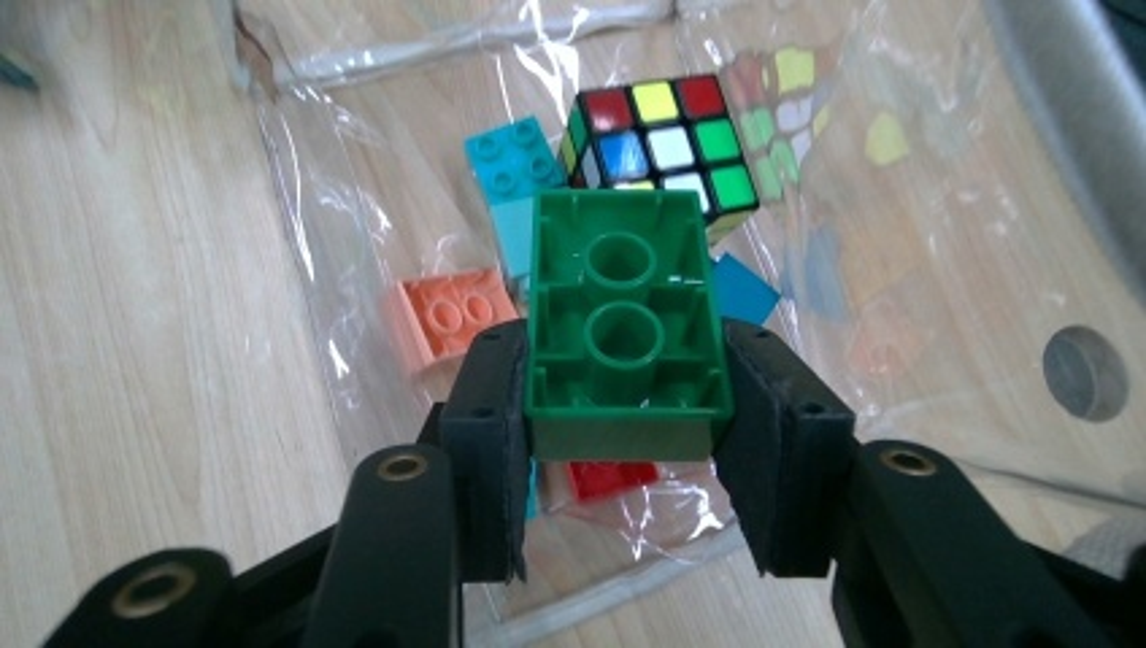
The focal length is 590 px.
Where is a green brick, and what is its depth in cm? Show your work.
Pixel: (623, 317)
Opposite edges: (528, 325), (720, 325)
Apparent size = 720 - 528 = 192 px
Actual size ≈ 2.8 cm
Distance from the camera = focal length * actual size / apparent size = 590 * 2.8 / 192 = 8.6 cm
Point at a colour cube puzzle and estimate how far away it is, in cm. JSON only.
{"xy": [655, 139], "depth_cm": 20.8}
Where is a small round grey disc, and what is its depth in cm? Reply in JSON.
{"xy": [1082, 373], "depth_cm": 29.5}
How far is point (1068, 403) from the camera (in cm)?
28.9
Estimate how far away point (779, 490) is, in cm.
7.0
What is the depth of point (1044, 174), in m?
0.319
